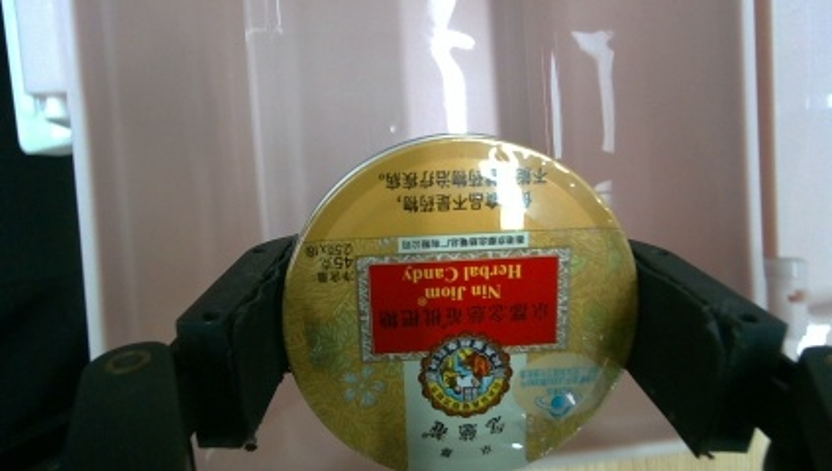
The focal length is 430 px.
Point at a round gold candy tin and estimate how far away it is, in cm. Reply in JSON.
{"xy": [460, 295], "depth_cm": 7.1}
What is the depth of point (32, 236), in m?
0.202
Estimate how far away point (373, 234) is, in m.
0.069
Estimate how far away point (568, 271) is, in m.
0.073
